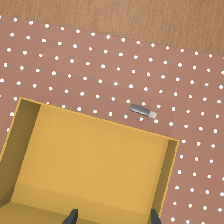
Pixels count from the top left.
Find the distance between the surface at 121,116 and the camera. Report lengths in metres. Digits only.
Answer:
0.413
Find the distance between the plug at 142,111 and the camera. Report lengths in metres. Digits only.
Answer:
0.396
Find the distance between the bin at 77,170 and the camera. Report lengths in metres. Digits only.
Answer:
0.411
Find the distance between the surface at 171,14 and the camera. Report lengths in metres. Digits only.
Answer:
1.274
Find the distance between the surface at 136,209 and the camera. Report lengths in metres. Digits only.
Answer:
0.395
Find the distance between the surface at 109,101 and the camera. Report lengths in metres. Digits only.
Answer:
0.417
Can you tell how far the surface at 112,93 is from the camera in metres? Digits only.
Answer:
0.417
